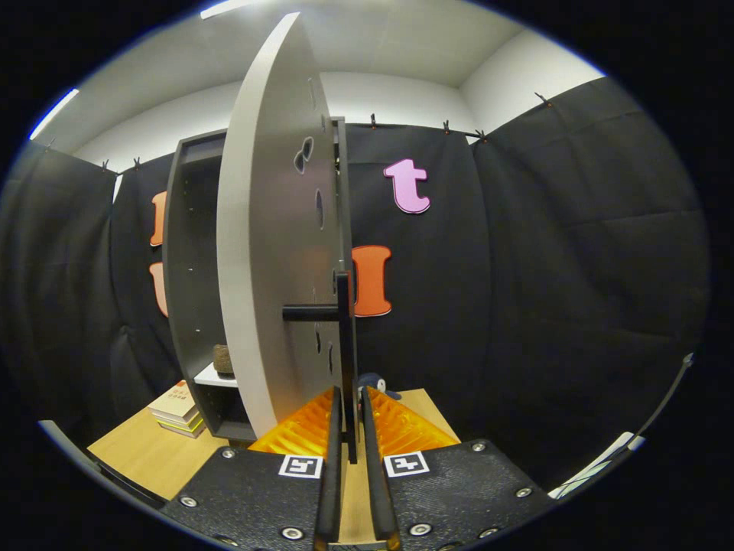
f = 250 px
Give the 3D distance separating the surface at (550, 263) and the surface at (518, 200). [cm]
Approximately 34.7cm.
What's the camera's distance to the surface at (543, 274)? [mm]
Estimated at 852mm.
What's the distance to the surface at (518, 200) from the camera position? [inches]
36.3in, roughly.
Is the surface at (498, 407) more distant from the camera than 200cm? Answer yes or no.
No
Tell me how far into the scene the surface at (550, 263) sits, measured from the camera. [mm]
Somewhere near 818mm.
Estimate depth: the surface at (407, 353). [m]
The depth is 1.054m.
